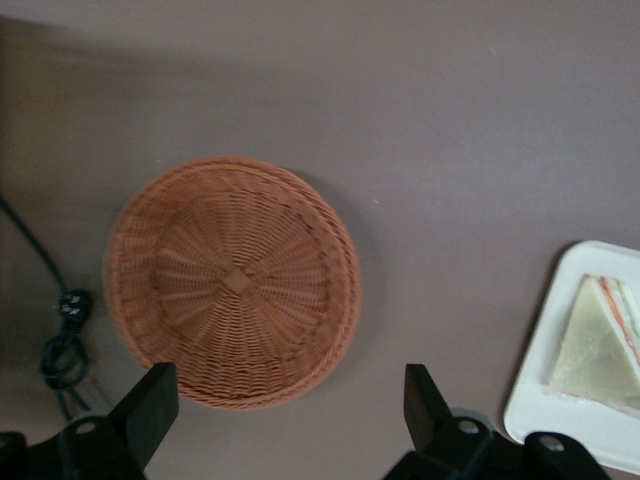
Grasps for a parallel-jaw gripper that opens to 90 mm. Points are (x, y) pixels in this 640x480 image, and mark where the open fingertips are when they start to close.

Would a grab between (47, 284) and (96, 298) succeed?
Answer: No

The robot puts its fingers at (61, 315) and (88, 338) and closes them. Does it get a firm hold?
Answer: Yes

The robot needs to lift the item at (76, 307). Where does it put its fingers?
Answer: [[43, 336], [87, 344]]

